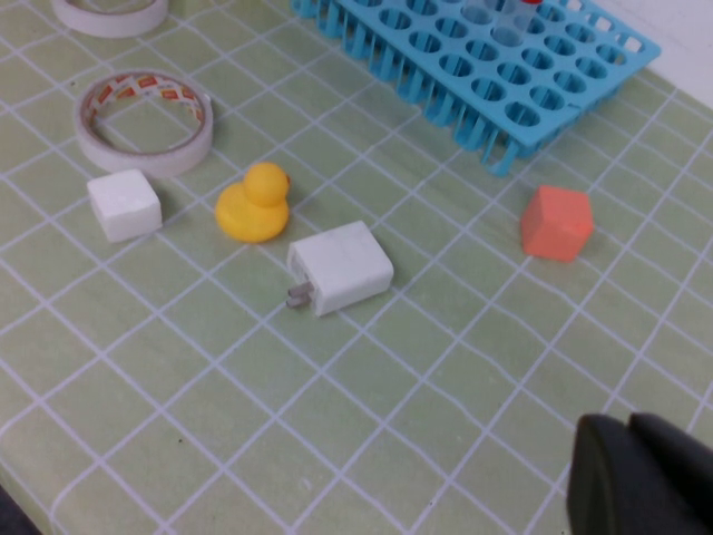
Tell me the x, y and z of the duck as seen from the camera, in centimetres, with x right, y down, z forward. (-6.3, -4.6, 43.8)
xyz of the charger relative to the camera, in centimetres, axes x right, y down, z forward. (-0.5, -0.6, 41.8)
